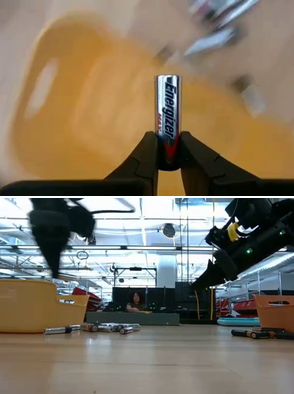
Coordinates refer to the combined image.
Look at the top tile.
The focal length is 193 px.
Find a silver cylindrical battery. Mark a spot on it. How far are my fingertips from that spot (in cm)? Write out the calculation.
Where the fingertips would meet: pixel (168, 142), depth ≈ 11.0 cm
Silver cylindrical battery: pixel (167, 121), depth ≈ 8.8 cm
Forward = object depth − fingertip depth = 8.8 − 11.0 = -2.2 cm
Right of the fingertips ≈ -0.3 cm
Down from the fingertips ≈ -1.3 cm
Straight-line distance = √(forward² + right² + down²) = √((-2.2)² + (-0.3)² + (-1.3)²) = 2.6 cm
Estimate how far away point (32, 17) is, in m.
0.214
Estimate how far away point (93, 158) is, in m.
0.234
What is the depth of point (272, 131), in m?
0.199
